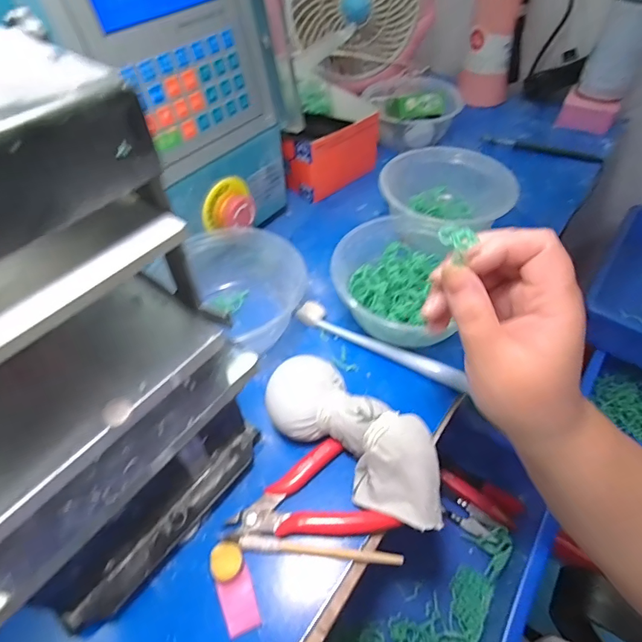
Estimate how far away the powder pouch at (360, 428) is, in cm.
30.1
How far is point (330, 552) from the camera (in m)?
0.27
